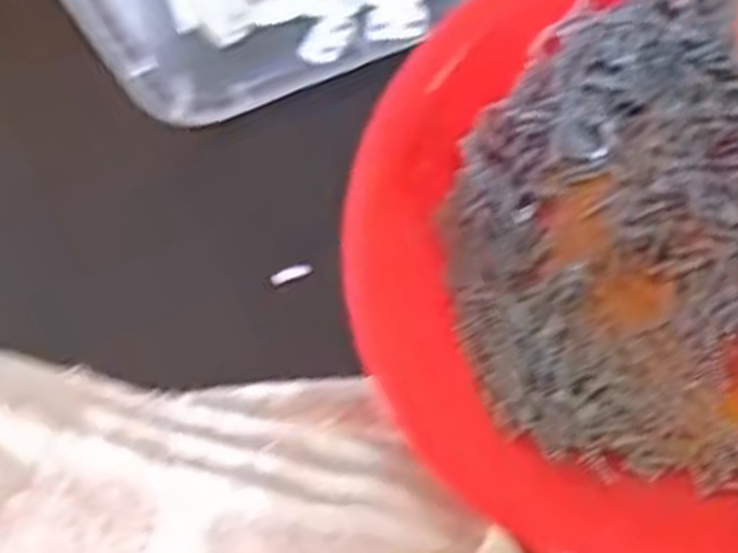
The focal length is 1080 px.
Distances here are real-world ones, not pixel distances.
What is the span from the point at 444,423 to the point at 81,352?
142mm

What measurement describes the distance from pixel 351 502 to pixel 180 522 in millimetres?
47

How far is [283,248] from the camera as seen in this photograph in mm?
422

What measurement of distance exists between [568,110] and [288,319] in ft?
0.41

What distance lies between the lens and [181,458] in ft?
1.08

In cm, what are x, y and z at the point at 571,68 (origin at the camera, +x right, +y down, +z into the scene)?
(6.8, -6.9, 36.7)

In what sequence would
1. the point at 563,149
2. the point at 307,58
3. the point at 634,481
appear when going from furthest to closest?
the point at 307,58
the point at 563,149
the point at 634,481

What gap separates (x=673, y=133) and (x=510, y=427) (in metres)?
0.12

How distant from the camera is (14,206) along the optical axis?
414 mm

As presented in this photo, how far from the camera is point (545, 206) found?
0.35m

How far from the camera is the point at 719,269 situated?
0.32 metres

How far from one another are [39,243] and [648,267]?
0.679 feet

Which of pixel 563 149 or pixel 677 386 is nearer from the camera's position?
pixel 677 386

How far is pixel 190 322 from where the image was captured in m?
0.41

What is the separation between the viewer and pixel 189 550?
311 mm

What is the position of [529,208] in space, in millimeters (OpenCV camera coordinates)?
(52, -22, 347)

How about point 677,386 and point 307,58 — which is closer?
point 677,386

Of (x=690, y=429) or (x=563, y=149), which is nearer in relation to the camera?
(x=690, y=429)

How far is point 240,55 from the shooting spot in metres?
0.40

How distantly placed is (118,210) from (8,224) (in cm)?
3.3

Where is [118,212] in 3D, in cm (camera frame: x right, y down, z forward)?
(-8.1, -2.0, 42.0)

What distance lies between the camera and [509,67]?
0.37 meters

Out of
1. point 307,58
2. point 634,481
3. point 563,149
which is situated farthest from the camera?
point 307,58
